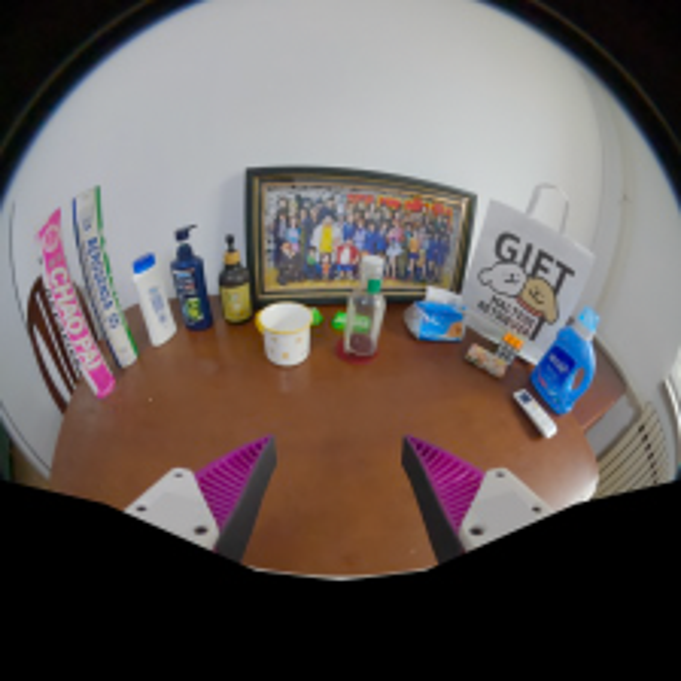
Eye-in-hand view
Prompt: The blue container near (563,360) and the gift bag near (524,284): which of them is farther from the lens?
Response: The gift bag

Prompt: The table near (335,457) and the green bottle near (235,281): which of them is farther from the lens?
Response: The green bottle

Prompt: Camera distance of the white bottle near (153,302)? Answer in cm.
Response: 44.5cm

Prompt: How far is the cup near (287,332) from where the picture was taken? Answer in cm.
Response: 44.0cm

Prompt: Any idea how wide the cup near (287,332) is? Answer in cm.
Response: 8.0cm

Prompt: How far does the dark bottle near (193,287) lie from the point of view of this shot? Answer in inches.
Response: 18.9in

